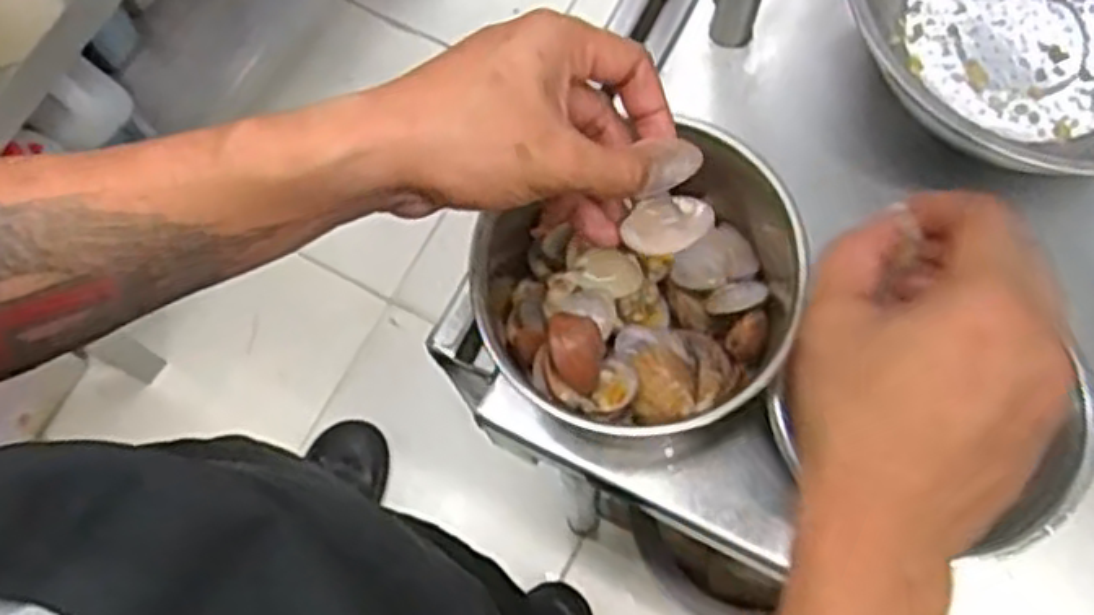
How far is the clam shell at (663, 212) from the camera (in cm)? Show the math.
Edges: (667, 138), (667, 256)
Physical span: about 5.0 cm
Span in pixels = 256 - 138 = 118 px
Focal length: about 1010 px
Distance from the camera = focal length * physical span / span in pixels = 1010 * 5.0 / 118 = 42.8 cm
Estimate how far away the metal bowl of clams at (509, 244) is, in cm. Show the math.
Edges: (497, 365), (800, 216)
Physical span: about 17.3 cm
Span in pixels = sqrt((800 - 497)^2 + (365 - 216)^2) = 338 px
Distance from the camera = focal length * physical span / span in pixels = 1010 * 17.3 / 338 = 51.7 cm
